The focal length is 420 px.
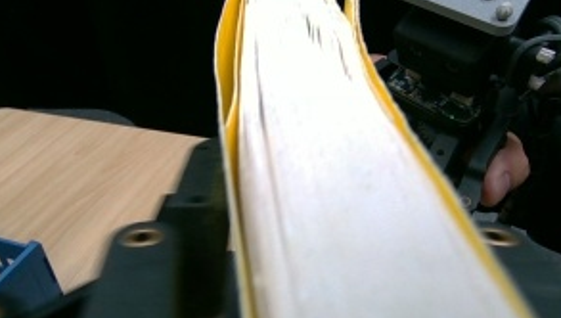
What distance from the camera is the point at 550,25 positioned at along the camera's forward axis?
0.181 metres

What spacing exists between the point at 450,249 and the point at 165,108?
4.650 ft

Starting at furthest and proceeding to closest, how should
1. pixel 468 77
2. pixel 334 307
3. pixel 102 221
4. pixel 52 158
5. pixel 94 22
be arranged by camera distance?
pixel 94 22
pixel 52 158
pixel 102 221
pixel 468 77
pixel 334 307

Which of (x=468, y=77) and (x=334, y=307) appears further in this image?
(x=468, y=77)

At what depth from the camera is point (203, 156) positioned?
0.102 metres

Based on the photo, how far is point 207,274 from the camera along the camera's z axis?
8.4cm

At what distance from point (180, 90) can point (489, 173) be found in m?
1.248

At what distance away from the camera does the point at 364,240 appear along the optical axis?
6.9 centimetres

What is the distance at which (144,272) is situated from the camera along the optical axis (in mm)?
65

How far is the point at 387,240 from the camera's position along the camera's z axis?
0.227ft

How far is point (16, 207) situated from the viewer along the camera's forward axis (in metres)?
0.412

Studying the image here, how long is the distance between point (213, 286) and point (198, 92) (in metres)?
1.294

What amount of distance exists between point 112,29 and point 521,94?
1336 millimetres

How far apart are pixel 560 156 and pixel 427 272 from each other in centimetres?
28.9

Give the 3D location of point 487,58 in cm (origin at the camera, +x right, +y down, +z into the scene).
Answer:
(8.6, -4.2, 17.8)

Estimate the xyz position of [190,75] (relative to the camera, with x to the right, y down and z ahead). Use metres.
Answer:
(-0.284, -0.261, 1.306)

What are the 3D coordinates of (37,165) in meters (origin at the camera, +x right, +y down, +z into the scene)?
(-0.286, 0.008, 0.473)

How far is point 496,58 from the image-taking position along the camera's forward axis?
0.181 metres

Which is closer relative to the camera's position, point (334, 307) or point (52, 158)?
point (334, 307)

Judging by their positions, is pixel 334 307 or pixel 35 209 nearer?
pixel 334 307

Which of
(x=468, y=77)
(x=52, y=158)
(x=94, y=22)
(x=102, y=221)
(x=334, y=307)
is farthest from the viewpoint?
(x=94, y=22)

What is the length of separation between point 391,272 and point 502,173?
16.2 cm

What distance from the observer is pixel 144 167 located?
0.480 m
